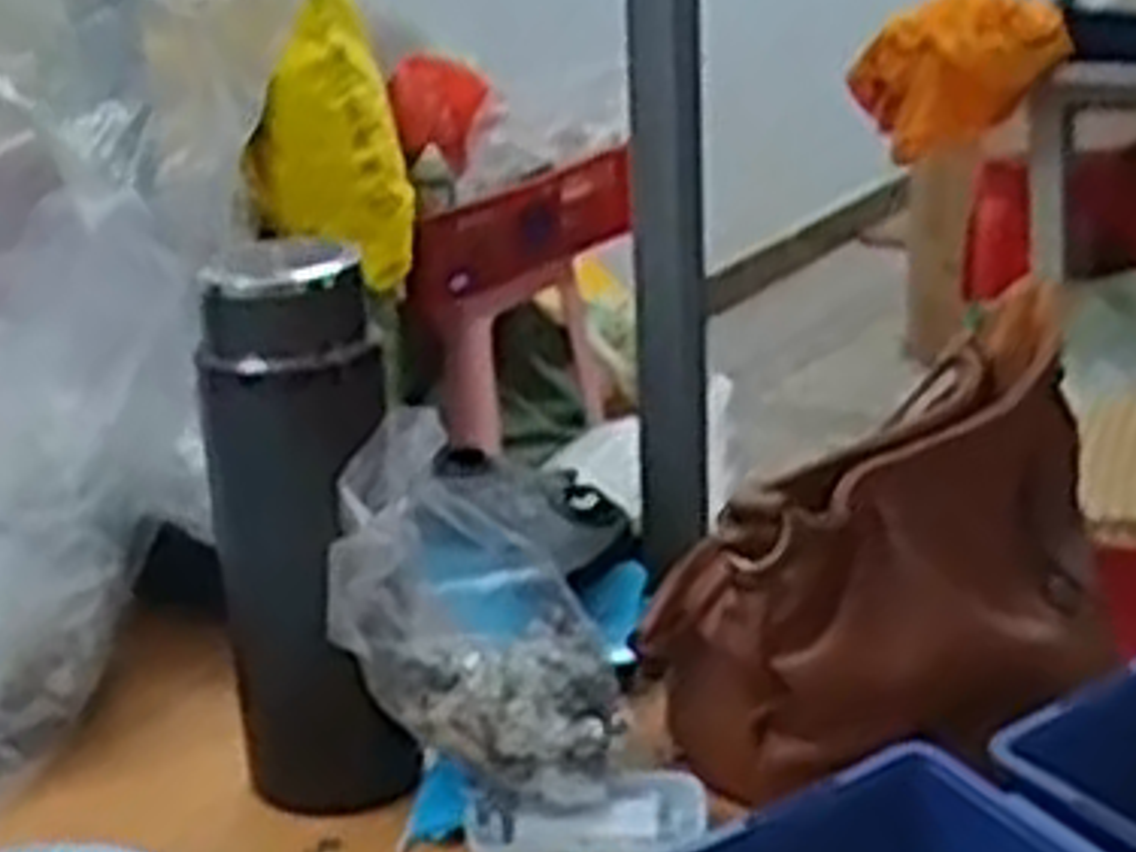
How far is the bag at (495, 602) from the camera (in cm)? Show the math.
Edges: (391, 413), (550, 798)
Physical span ≈ 16.2 cm
Apparent span = √((550 − 391)² + (798 − 413)²) = 417 px
Focal length ≈ 1870 px
Distance from the camera = focal length × physical span ÷ apparent span = 1870 × 16.2 ÷ 417 = 72.6 cm
